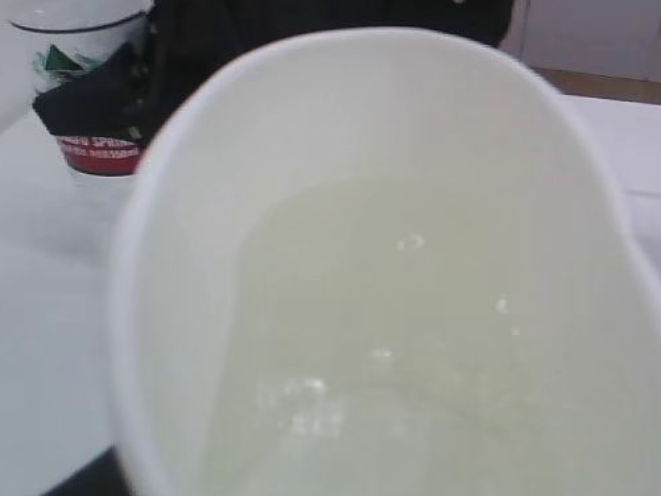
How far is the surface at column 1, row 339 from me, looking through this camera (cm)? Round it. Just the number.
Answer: 39
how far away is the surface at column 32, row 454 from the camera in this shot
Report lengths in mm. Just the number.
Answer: 328
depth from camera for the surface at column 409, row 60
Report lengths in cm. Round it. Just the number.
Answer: 12
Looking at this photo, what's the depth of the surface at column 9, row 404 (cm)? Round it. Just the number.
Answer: 35
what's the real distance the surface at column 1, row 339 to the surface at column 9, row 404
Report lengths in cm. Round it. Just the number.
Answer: 5
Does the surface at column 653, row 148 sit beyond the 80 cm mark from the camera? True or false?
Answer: False.
